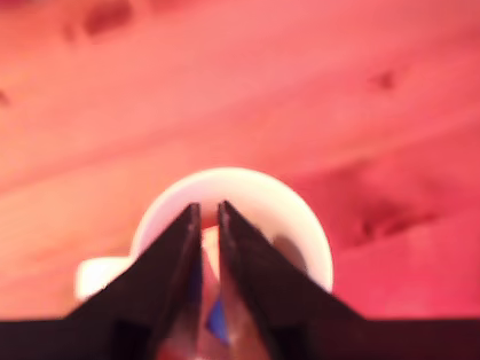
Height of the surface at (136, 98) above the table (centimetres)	0.0
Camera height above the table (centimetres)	28.8
